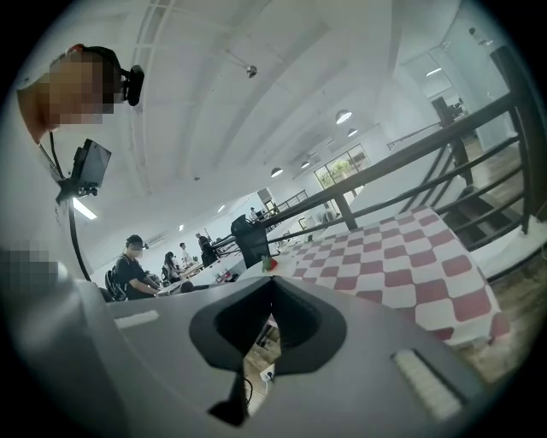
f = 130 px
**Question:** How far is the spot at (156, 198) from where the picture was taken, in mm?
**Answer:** approx. 3483 millimeters

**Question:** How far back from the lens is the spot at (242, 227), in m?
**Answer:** approx. 1.281 meters

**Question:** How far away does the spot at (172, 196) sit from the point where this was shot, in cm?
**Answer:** approx. 380.4 centimeters

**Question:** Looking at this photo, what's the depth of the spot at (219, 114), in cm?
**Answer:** approx. 263.6 centimeters

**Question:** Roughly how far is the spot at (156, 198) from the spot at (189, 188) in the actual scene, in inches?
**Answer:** approx. 46.8 inches

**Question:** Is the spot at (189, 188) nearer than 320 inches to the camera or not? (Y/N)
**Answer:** Y

